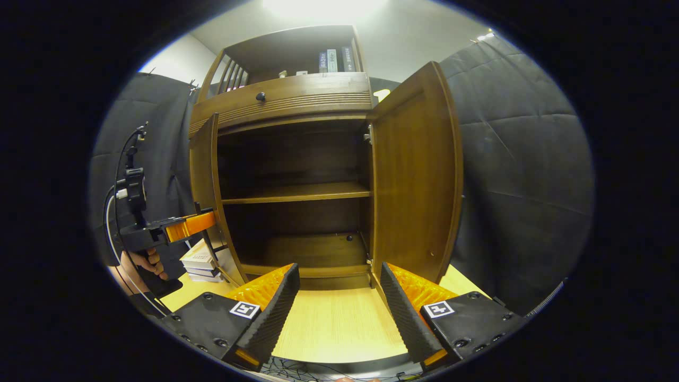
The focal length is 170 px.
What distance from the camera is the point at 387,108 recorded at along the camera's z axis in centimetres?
25.8

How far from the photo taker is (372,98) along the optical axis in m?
0.36

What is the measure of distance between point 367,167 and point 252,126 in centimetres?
33.3

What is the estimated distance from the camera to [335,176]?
0.72 metres

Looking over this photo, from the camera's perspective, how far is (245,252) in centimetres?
59.7

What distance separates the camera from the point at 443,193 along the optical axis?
0.500 ft

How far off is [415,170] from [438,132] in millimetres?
75

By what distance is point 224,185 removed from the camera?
21.56 inches

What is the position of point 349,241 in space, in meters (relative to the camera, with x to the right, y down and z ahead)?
(0.041, 0.233, 0.722)

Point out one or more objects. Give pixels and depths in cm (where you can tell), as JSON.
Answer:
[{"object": "table", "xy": [334, 329]}, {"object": "cabinet", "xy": [286, 101], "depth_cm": 34.8}]

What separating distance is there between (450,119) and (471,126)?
2.866 ft

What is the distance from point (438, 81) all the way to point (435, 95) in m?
0.02

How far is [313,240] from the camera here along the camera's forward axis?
2.453 ft

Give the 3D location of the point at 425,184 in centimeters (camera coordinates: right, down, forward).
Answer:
(10.4, -1.5, 18.7)

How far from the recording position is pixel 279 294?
0.293 feet

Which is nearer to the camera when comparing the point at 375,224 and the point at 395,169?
the point at 395,169

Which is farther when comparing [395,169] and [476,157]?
[476,157]

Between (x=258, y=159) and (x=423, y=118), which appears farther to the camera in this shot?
(x=258, y=159)
